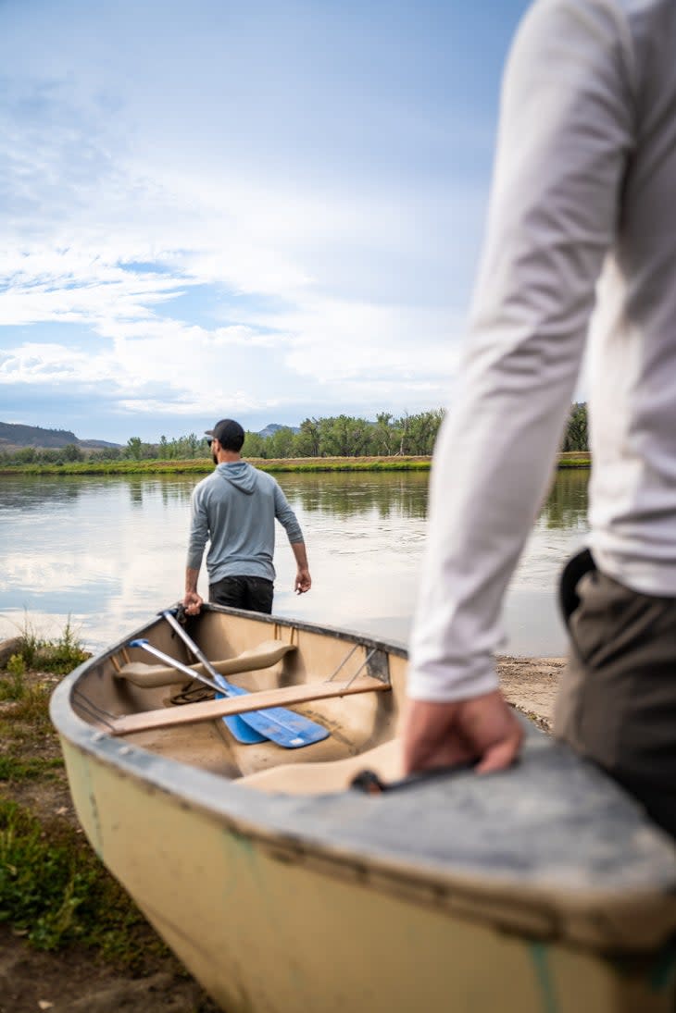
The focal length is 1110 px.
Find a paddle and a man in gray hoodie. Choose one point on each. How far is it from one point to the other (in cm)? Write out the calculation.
Paddle: pixel (257, 721), depth ≈ 380.9 cm
Man in gray hoodie: pixel (238, 530), depth ≈ 498.3 cm
Offset in the image plane ≈ 65.4 cm
Depth offset = 498.3 − 380.9 = 117.4 cm
Distance = √(offset in the image plane² + depth offset²) = √(65.4² + 117.4²) = 134.4 cm
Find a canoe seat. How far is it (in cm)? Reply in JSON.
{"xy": [223, 667], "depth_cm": 408.9}
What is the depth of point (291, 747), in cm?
364.3
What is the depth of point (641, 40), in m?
1.754
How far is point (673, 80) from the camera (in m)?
1.754
